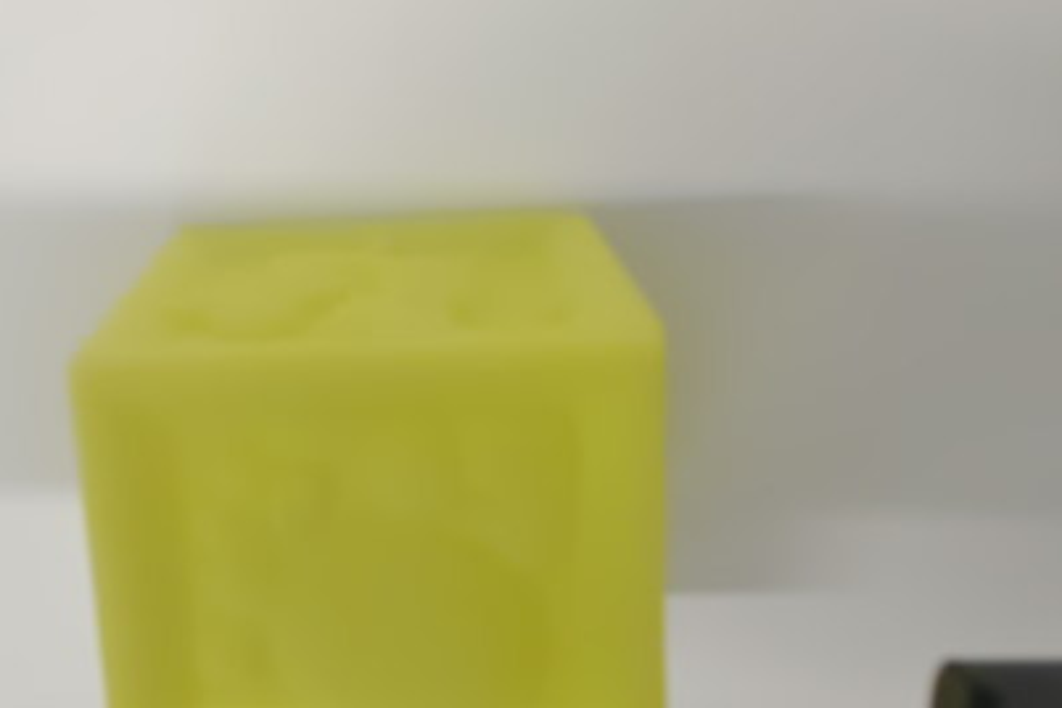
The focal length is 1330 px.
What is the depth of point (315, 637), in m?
0.131
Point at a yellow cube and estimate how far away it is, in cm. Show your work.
Location: (373, 437)
Opposite edges: (94, 541), (662, 528)
Span in pixels = √((662 - 94)² + (541 - 528)²) = 568 px
Real span ≈ 5.5 cm
Distance = focal length · real span / span in pixels = 1330 · 5.5 / 568 = 12.9 cm
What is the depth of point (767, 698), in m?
0.186
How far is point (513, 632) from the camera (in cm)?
13.1
